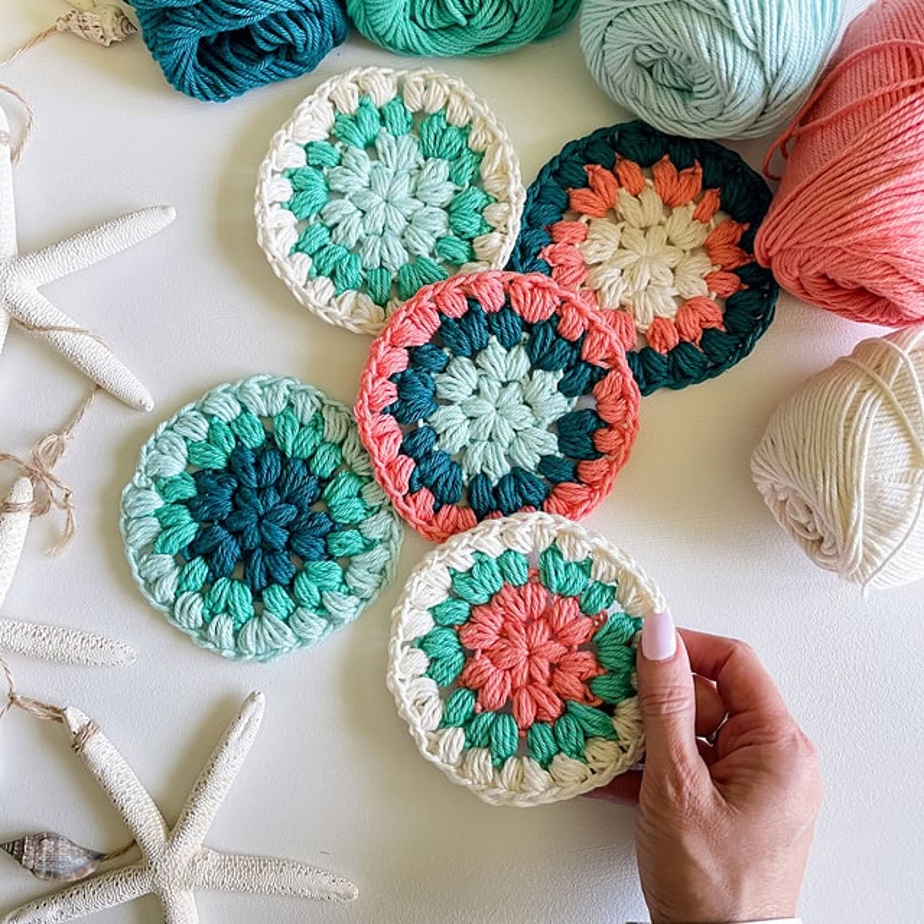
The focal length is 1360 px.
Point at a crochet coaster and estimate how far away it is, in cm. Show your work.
Location: (524, 659)
Endpoints: (521, 514), (524, 803)
Span in the image = √((524 − 521)² + (803 − 514)²) = 289 px
Actual span ≈ 10.9 cm
Depth = focal length × actual span ÷ span in the image = 1360 × 10.9 ÷ 289 = 51.3 cm
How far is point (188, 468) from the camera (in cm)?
53.1
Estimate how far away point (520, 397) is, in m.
0.526
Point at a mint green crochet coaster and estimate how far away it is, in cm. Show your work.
Location: (257, 520)
Endpoints: (240, 381), (277, 656)
Span in the image = √((277 − 240)² + (656 − 381)²) = 277 px
Actual span ≈ 10.7 cm
Depth = focal length × actual span ÷ span in the image = 1360 × 10.7 ÷ 277 = 52.5 cm
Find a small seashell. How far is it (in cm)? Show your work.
Location: (98, 25)
Endpoints: (58, 22), (136, 28)
Span in the image = √((136 − 58)² + (28 − 22)²) = 78 px
Actual span ≈ 3.1 cm
Depth = focal length × actual span ÷ span in the image = 1360 × 3.1 ÷ 78 = 54.1 cm
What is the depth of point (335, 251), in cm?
53.2
